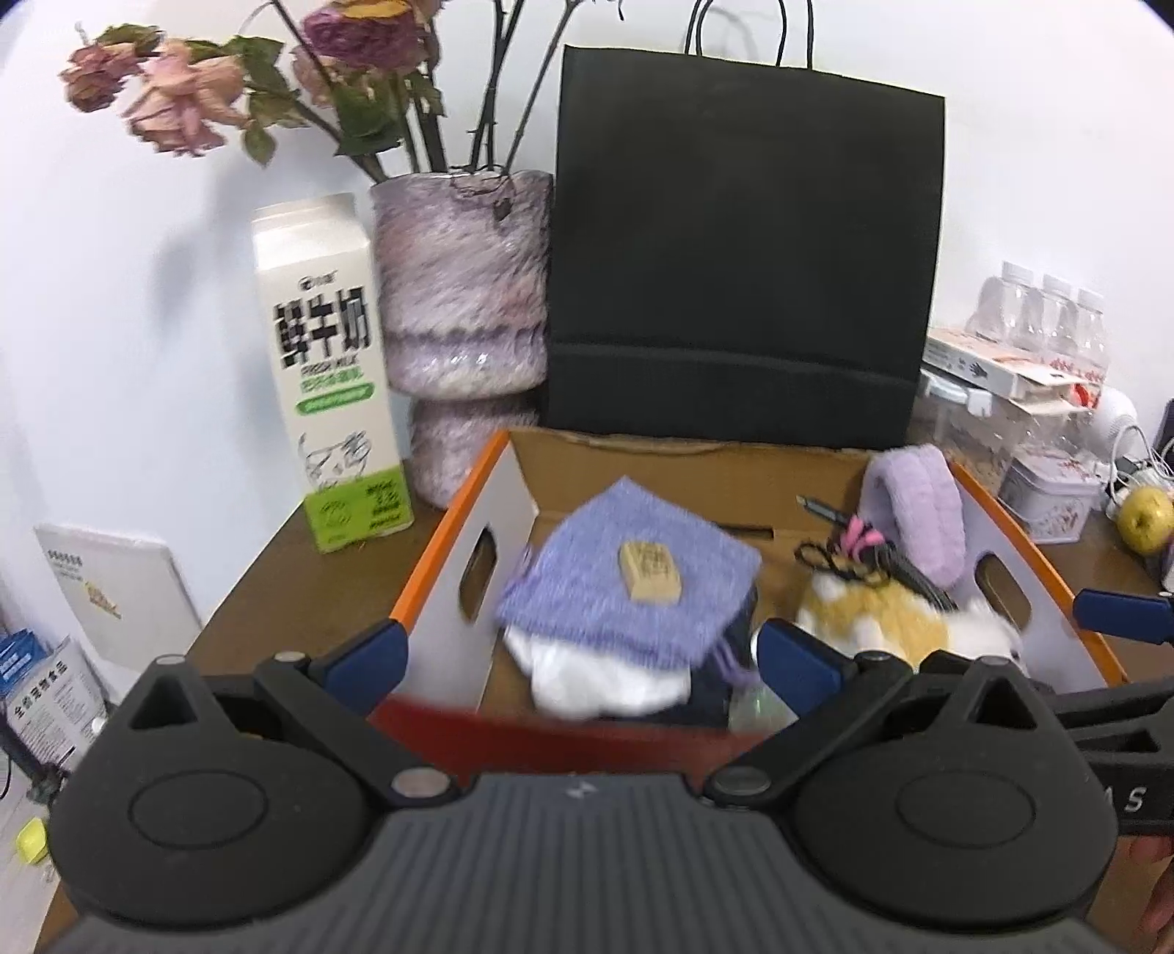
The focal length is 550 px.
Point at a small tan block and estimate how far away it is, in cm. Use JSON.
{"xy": [646, 564], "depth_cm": 23.3}
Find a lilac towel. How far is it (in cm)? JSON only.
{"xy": [572, 594], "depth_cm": 22.5}
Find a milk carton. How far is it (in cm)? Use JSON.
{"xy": [320, 293], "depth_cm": 28.0}
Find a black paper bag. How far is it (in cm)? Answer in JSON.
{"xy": [743, 227], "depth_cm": 29.6}
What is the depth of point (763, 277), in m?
0.31
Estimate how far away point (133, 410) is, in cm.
49.4
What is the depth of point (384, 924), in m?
0.04
